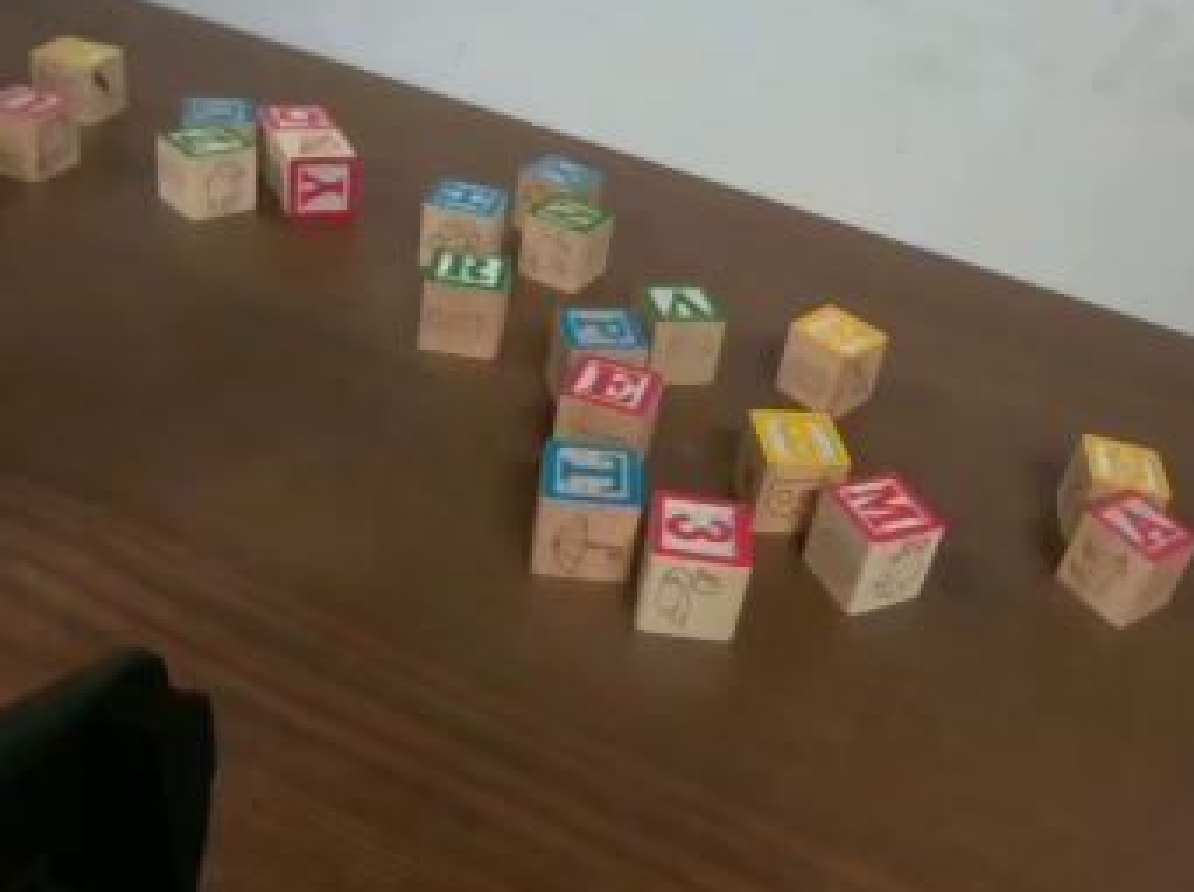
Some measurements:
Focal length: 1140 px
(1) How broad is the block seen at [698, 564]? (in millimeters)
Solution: 29 millimetres
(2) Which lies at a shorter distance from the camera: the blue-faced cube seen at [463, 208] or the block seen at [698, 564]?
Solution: The block
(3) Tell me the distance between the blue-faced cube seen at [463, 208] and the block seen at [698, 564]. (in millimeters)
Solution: 223 millimetres
